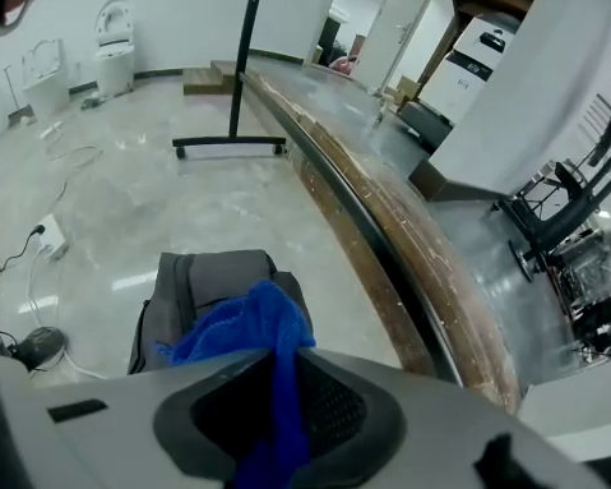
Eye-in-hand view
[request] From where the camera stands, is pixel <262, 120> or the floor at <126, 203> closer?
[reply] the floor at <126, 203>
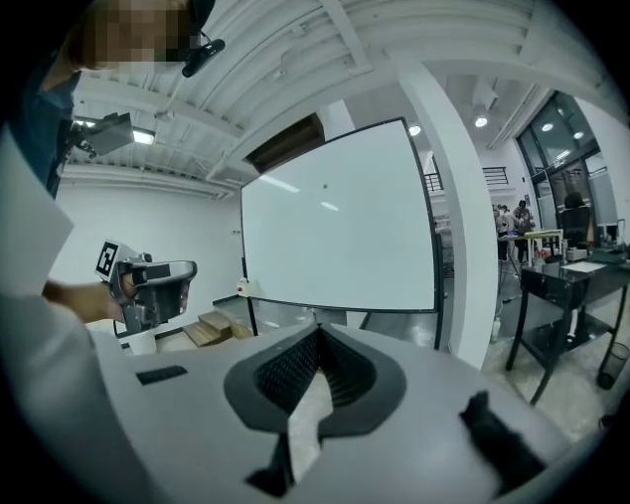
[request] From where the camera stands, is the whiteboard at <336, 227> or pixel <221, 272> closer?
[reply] the whiteboard at <336, 227>
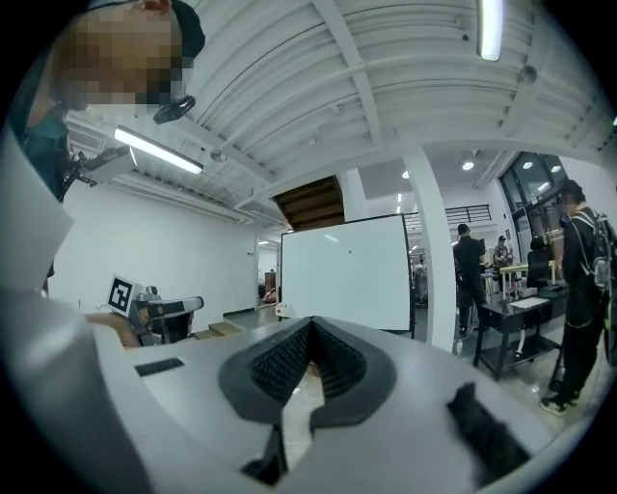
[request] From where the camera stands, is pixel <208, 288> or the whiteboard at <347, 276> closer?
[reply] the whiteboard at <347, 276>
